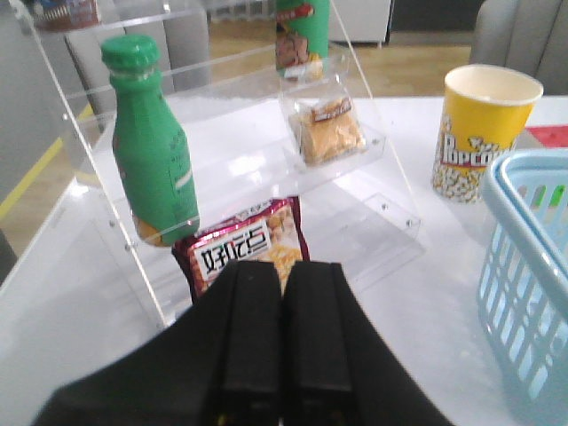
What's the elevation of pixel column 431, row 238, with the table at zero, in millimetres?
0
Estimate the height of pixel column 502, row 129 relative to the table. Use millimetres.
135
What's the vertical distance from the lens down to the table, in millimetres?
418
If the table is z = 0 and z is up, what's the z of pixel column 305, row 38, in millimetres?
245
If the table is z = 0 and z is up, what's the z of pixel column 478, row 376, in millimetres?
0
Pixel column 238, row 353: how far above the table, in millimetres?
347
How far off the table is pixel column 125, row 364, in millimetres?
354
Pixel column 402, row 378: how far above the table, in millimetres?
348
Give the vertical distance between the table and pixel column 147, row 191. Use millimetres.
174
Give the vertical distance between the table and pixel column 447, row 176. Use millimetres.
41
